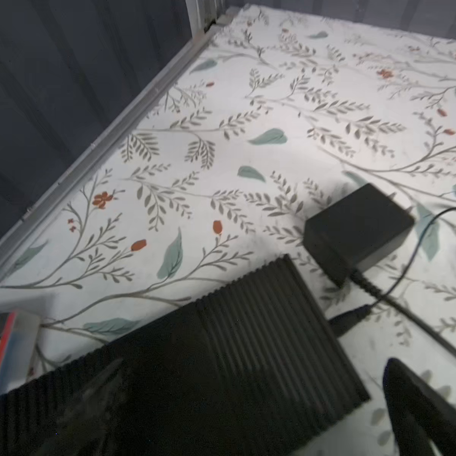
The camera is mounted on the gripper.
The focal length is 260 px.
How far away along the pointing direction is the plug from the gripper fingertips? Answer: About 6.0 cm.
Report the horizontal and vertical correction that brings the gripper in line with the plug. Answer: Correction is 5.8 cm right and 2.6 cm up.
